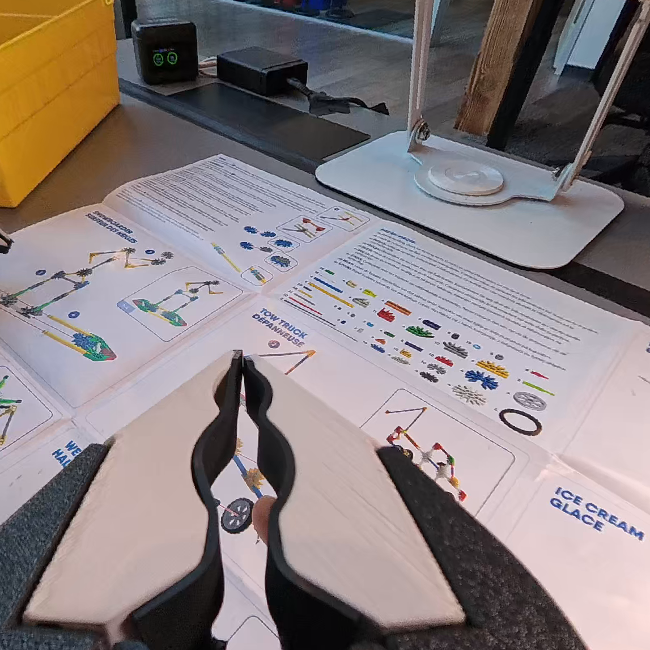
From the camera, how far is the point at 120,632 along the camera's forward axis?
52mm

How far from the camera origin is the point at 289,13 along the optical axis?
471.6 centimetres

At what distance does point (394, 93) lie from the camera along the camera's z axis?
9.944ft

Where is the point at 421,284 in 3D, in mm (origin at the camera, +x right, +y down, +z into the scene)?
(62, -22, 338)

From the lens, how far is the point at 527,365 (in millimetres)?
286

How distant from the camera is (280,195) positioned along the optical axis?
0.422m

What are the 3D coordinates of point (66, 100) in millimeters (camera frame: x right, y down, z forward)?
(-243, -201, 432)

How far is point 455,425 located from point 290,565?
191 mm

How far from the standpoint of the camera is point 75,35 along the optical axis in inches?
17.30

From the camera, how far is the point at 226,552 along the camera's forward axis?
0.172 m

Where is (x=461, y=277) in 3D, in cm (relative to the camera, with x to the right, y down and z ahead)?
(8.9, -2.6, 34.7)

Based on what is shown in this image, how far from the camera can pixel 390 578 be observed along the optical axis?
0.218 feet

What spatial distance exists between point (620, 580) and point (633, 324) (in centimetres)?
18.3

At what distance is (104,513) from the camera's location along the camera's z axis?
0.230 ft
